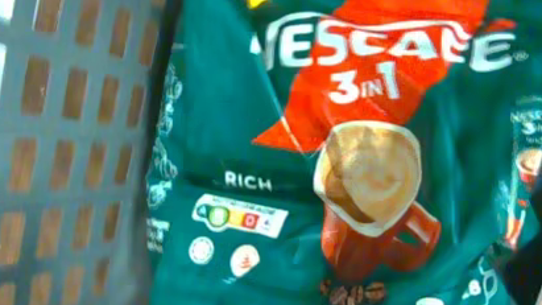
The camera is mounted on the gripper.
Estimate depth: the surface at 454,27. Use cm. about 17.9 cm
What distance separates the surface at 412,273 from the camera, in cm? about 16.9 cm
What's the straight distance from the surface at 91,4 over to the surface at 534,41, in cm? about 19.8 cm
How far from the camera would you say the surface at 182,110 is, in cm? about 21.0 cm
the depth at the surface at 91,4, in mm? about 212 mm
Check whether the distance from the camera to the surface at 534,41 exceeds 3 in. yes
